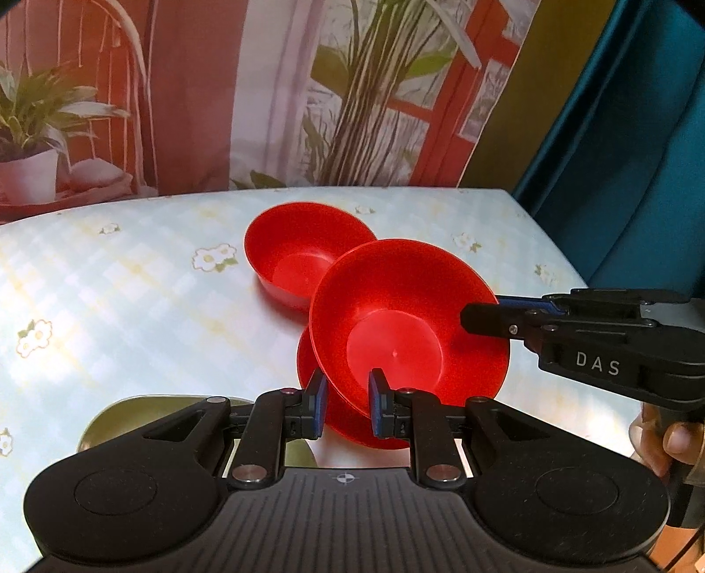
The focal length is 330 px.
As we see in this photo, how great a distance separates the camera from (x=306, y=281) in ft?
0.872

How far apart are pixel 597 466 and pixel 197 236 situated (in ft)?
1.015

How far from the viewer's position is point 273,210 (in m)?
0.245

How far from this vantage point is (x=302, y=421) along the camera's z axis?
94 mm

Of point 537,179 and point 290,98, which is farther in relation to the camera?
point 537,179

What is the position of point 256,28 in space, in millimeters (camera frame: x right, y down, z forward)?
(-104, -281, 249)

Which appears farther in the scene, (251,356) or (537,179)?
(537,179)

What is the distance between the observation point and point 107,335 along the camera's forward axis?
0.183 metres

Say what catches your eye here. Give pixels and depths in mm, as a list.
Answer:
- wide red plastic bowl [410, 326]: 207 mm

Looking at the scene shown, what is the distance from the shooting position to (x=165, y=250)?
0.250 metres

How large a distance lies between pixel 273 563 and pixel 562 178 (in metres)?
0.691

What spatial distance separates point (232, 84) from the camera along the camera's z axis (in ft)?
0.958

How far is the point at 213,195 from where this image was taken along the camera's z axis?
1.063 feet

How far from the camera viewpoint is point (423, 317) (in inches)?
8.28

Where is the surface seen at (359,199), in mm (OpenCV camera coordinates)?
(6, -113, 379)

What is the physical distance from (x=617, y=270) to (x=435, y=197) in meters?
0.311

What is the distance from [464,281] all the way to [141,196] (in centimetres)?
40.0
